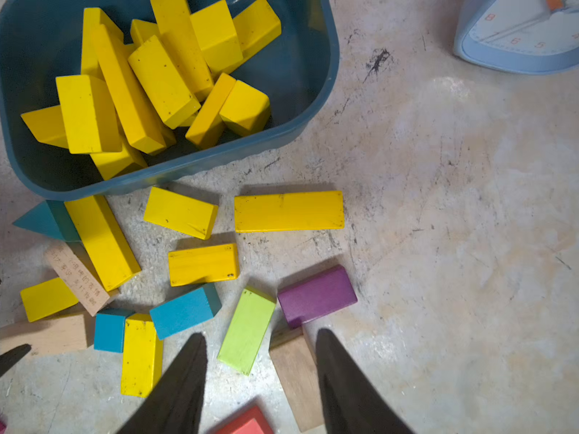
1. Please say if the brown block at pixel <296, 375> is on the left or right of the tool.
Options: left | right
right
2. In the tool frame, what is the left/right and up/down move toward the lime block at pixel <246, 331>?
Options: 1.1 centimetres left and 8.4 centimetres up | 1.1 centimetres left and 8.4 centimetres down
1.1 centimetres left and 8.4 centimetres down
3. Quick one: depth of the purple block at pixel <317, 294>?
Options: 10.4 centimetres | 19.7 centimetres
19.7 centimetres
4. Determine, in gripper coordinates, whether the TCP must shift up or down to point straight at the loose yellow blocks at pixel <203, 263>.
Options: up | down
down
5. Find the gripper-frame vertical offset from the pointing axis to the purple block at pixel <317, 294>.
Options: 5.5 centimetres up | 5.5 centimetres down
5.5 centimetres down
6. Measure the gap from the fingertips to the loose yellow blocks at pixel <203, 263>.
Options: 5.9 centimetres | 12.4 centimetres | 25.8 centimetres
12.4 centimetres
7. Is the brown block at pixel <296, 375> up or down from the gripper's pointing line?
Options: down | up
down
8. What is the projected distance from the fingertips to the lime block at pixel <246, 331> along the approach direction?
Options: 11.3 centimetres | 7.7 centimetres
7.7 centimetres
